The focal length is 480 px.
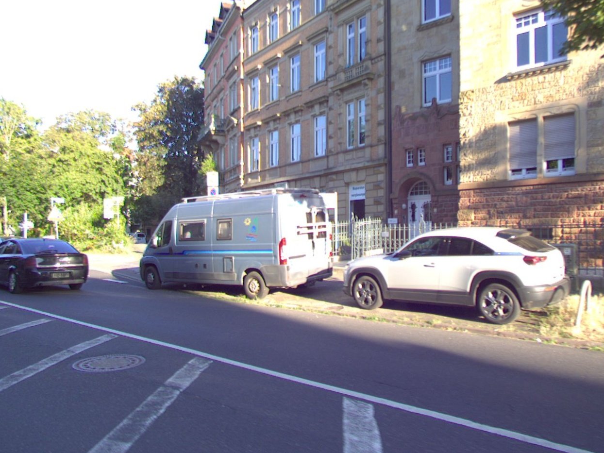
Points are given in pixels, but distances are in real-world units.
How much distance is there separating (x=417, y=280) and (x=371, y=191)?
13551 mm

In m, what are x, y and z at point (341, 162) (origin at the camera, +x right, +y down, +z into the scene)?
(1.95, -3.08, 23.97)

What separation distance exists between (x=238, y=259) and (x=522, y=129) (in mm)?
10659

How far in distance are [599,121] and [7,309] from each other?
16088 mm

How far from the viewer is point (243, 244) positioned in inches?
457

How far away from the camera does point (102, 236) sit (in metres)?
32.7

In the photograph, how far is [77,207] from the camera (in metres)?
36.5

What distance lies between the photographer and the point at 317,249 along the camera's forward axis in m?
11.8

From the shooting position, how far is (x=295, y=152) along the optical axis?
27.8m

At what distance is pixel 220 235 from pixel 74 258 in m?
3.70

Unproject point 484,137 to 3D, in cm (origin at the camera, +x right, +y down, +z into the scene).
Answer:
(637, -300, 1672)

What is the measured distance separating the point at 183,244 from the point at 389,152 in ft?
38.4

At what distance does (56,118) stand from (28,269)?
57.9 m

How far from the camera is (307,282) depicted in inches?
456

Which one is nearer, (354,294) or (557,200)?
(354,294)

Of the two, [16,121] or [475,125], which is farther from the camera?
[16,121]

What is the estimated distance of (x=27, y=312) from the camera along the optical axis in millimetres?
9014

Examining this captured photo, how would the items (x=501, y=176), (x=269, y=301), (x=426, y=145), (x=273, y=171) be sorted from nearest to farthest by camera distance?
(x=269, y=301), (x=501, y=176), (x=426, y=145), (x=273, y=171)

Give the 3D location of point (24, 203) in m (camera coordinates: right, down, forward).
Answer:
(-17.77, -1.44, 31.40)

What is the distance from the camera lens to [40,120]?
5242 cm

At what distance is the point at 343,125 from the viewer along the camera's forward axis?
78.8ft

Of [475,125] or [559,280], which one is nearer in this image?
[559,280]

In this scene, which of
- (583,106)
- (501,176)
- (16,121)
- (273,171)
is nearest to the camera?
(583,106)
